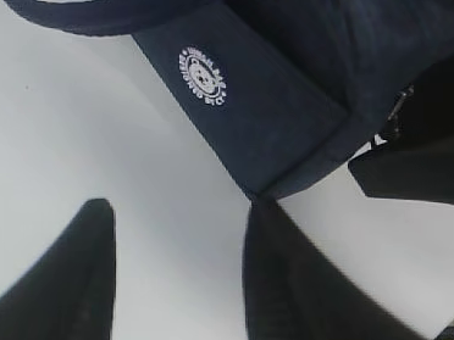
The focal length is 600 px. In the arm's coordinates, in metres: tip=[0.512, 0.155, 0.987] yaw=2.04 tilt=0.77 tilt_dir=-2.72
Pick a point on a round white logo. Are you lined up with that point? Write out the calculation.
Round white logo: pixel (200, 72)
Spot straight below the gripper: (155, 306)
Offset right in the picture ≈ 0.015 m
Offset up in the picture ≈ 0.087 m
Picture right, in the arm's axes = (cos(yaw), sin(yaw)) = (cos(2.04), sin(2.04)) = (-0.452, 0.892)
Picture up, in the arm's axes = (-sin(yaw), cos(yaw)) = (-0.892, -0.452)
Move = offset right × picture right + offset up × picture up = 0.015 × (-0.452, 0.892) + 0.087 × (-0.892, -0.452) = (-0.084, -0.026) m
Target = tip + move = (0.512, 0.155) + (-0.084, -0.026) = (0.428, 0.129) m
Distance to move = √((-0.084)² + (-0.026)²) = 0.088 m
Lined up (within 0.02 m)? 0.088 ≥ 0.02, so no
